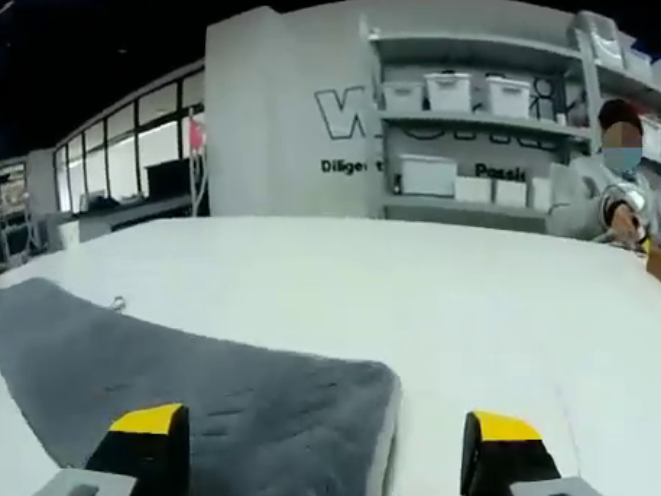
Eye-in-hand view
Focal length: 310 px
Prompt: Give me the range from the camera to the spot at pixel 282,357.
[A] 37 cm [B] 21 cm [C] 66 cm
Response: B

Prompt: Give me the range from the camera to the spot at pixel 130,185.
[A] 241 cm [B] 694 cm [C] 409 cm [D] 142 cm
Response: C

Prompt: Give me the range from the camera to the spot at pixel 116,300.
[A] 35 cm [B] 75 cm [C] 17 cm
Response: A

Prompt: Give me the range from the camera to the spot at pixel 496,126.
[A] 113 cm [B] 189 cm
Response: B

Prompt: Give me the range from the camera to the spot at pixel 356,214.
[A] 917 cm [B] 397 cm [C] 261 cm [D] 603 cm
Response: C

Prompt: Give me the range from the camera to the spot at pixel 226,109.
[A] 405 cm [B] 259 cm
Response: B

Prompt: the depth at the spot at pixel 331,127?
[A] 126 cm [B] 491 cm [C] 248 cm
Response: C

